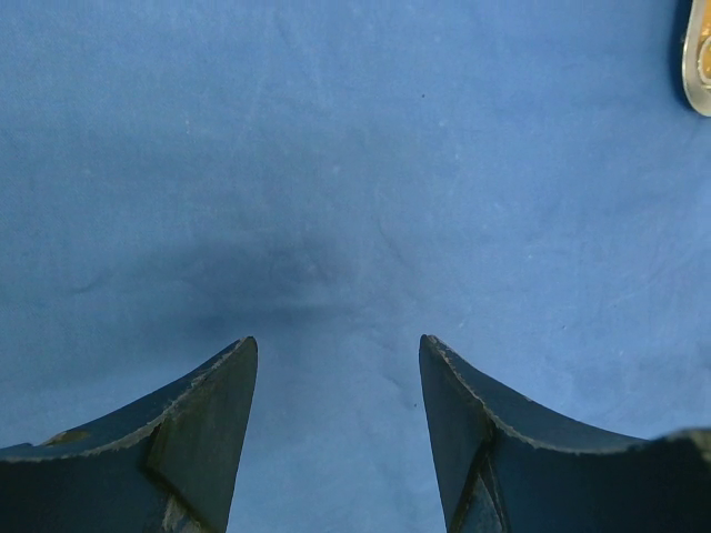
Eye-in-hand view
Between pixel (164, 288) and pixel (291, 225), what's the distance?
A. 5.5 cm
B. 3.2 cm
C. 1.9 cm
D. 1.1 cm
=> A
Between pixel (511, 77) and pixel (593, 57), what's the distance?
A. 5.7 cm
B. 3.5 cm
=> A
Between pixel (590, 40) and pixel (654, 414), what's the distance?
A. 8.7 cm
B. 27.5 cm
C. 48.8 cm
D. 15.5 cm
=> B
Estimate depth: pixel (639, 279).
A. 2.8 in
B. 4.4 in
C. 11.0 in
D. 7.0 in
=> C
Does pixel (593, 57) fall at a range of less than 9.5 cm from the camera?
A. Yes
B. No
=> B
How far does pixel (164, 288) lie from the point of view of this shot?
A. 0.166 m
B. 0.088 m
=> A
